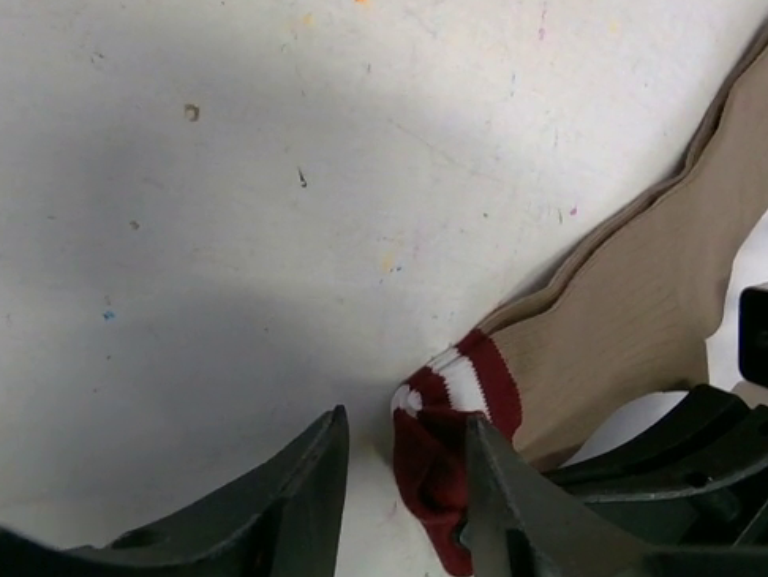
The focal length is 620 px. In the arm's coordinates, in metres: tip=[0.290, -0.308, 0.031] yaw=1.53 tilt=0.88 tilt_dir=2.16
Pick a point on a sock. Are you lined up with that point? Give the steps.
Sock: pixel (613, 332)
Spot straight below the gripper: (357, 399)
Error right in the picture ≈ 0.110 m
Error up in the picture ≈ -0.009 m, after correcting for the viewing angle (in raw pixels, the point is above the landing spot)
Picture right, in the arm's axes = (cos(yaw), sin(yaw)) = (cos(1.53), sin(1.53)) = (0.041, 0.999)
Picture up, in the arm's axes = (-sin(yaw), cos(yaw)) = (-0.999, 0.041)
Move = error right * picture right + error up * picture up = 0.110 * (0.041, 0.999) + (-0.009) * (-0.999, 0.041) = (0.014, 0.110) m
Target = tip + move = (0.290, -0.308) + (0.014, 0.110) = (0.304, -0.198) m
Distance to move = sqrt(0.014^2 + 0.110^2) = 0.111 m
Lined up (within 0.02 m)? 0.111 >= 0.02, so no
